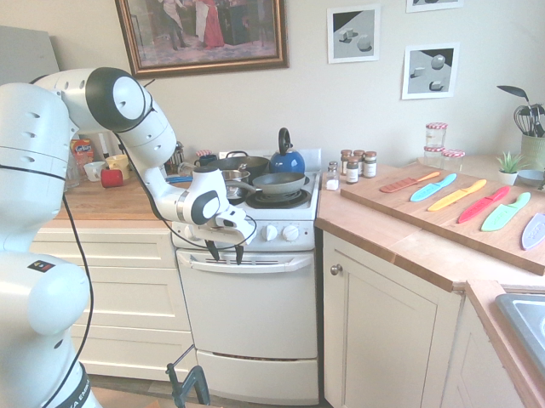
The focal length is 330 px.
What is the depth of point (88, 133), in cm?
57.5
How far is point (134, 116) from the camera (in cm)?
55.2
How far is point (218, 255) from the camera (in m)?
1.131
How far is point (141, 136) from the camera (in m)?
0.672
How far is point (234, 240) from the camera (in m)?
1.028
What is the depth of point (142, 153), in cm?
70.8
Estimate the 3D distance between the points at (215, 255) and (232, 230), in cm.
15.4
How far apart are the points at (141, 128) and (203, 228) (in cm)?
45.9
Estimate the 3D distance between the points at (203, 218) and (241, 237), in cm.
16.5
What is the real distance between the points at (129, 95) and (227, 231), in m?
0.560
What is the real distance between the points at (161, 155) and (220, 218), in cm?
30.7
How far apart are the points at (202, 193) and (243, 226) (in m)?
0.176
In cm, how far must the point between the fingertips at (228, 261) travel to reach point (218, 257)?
4.0
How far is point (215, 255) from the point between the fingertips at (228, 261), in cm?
4.7
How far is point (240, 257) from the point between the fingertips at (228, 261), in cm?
6.0
